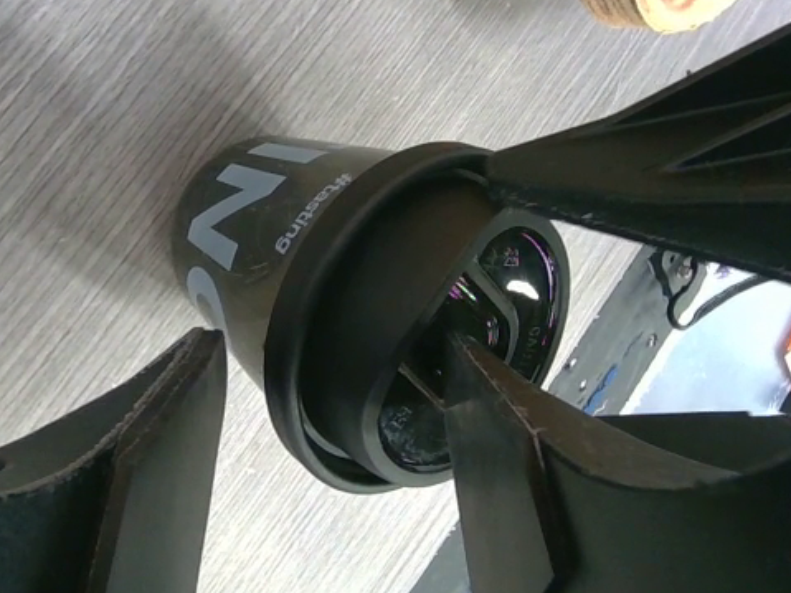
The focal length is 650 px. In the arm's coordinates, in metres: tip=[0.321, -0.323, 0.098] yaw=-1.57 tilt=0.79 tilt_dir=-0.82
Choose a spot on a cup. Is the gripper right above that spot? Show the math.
Cup: at (232, 218)
Spot straight below the gripper: (330, 342)
Gap right in the picture: about -0.006 m
Gap up in the picture: about 0.022 m
Picture right, in the arm's axes = (cos(yaw), sin(yaw)) = (cos(-1.57), sin(-1.57)) = (0.001, -1.000)
Picture up, in the arm's axes = (-sin(yaw), cos(yaw)) = (1.000, 0.001)
Move = gap right * picture right + gap up * picture up = -0.006 * (0.001, -1.000) + 0.022 * (1.000, 0.001) = (0.022, 0.006) m
New position = tip + move = (0.321, -0.323) + (0.022, 0.006) = (0.343, -0.317) m
Distance to move = sqrt(0.022^2 + 0.006^2) = 0.023 m
Lined up (within 0.02 m)? 0.023 >= 0.02, so no
